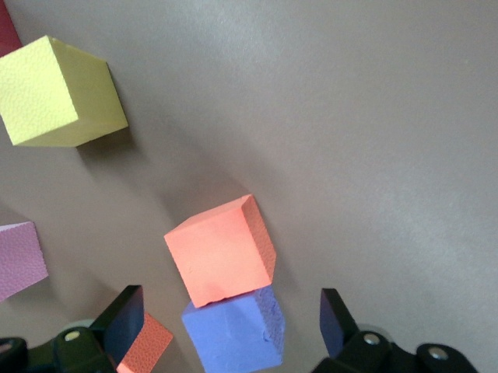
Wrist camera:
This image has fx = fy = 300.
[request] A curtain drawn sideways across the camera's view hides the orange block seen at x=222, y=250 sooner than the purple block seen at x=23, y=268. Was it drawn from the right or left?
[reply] right
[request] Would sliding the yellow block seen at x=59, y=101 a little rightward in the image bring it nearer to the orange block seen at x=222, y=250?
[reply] yes
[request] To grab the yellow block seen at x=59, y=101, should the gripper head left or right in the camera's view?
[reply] left
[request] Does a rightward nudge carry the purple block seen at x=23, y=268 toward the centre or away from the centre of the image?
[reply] toward the centre
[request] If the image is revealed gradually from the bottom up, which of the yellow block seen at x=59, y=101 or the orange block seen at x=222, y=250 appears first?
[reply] the orange block
